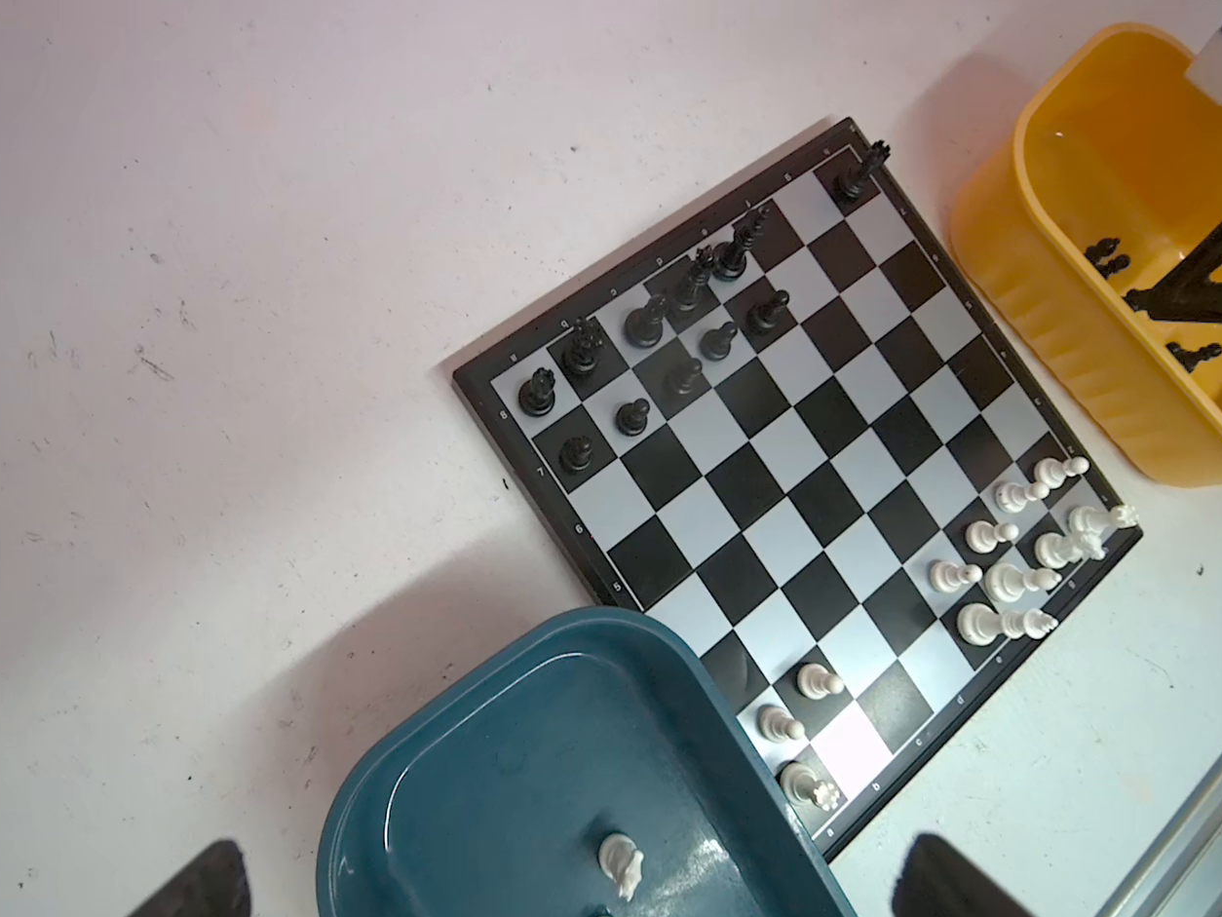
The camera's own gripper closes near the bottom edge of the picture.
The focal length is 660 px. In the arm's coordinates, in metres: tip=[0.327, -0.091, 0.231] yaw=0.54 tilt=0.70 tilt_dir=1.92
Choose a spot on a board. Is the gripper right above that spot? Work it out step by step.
Board: pixel (767, 522)
Going straight down, the gripper lands at: (484, 735)
Offset right in the image ≈ 0.141 m
Offset up in the image ≈ 0.096 m
Image right, in the arm's axes = (cos(yaw), sin(yaw)) = (cos(0.54), sin(0.54)) = (0.858, 0.514)
Image up, in the arm's axes = (-sin(yaw), cos(yaw)) = (-0.514, 0.858)
Move = offset right * image right + offset up * image up = 0.141 * (0.858, 0.514) + 0.096 * (-0.514, 0.858) = (0.072, 0.155) m
Goal = tip + move = (0.327, -0.091) + (0.072, 0.155) = (0.399, 0.064) m
Length of the move = sqrt(0.072^2 + 0.155^2) = 0.171 m
Lined up (within 0.02 m)? 0.171 >= 0.02, so no
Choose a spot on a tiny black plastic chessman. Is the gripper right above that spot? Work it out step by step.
Tiny black plastic chessman: pixel (539, 388)
Going straight down, the gripper lands at: (484, 735)
Offset right in the image ≈ 0.021 m
Offset up in the image ≈ 0.147 m
Image right, in the arm's axes = (cos(yaw), sin(yaw)) = (cos(0.54), sin(0.54)) = (0.858, 0.514)
Image up, in the arm's axes = (-sin(yaw), cos(yaw)) = (-0.514, 0.858)
Move = offset right * image right + offset up * image up = 0.021 * (0.858, 0.514) + 0.147 * (-0.514, 0.858) = (-0.058, 0.137) m
Goal = tip + move = (0.327, -0.091) + (-0.058, 0.137) = (0.269, 0.046) m
Length of the move = sqrt((-0.058)^2 + 0.137^2) = 0.149 m
Lined up (within 0.02 m)? 0.149 >= 0.02, so no
